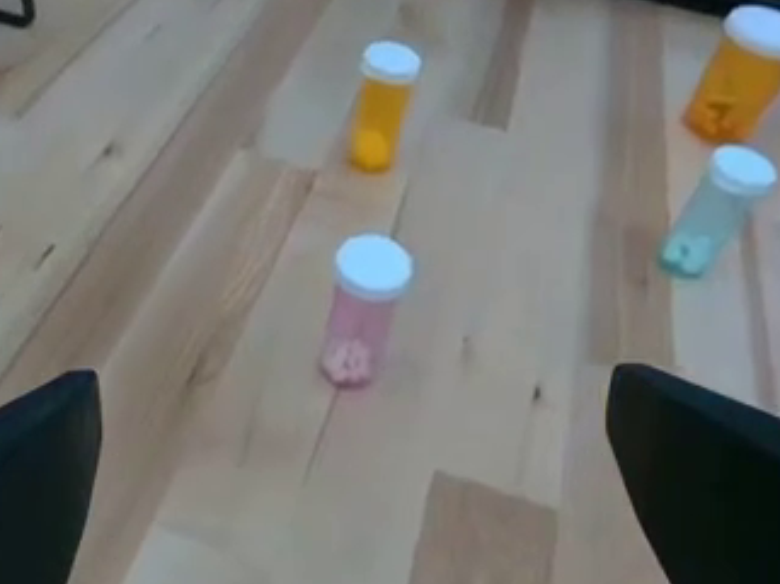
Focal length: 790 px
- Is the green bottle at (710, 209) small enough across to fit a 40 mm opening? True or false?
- true
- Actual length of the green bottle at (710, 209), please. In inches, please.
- 2.6 in
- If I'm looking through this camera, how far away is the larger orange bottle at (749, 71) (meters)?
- 0.425 m
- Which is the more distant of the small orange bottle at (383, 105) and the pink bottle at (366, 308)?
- the small orange bottle
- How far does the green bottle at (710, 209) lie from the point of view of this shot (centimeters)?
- 34.7 cm
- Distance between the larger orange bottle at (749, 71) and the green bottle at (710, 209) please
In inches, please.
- 5.1 in
